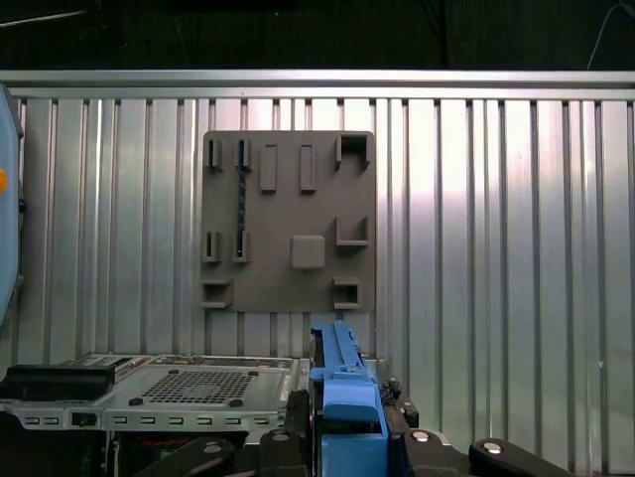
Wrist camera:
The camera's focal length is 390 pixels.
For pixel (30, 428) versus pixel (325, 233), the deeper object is pixel (325, 233).
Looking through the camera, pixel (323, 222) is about 46.2 centimetres away.
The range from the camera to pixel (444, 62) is 123.6 centimetres.
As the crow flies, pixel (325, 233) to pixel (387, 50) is 103.6 centimetres.
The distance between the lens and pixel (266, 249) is 46.0 centimetres.
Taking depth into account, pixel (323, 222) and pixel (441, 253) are 14.6 centimetres apart.
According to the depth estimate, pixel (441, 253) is 47.0 centimetres from the camera.
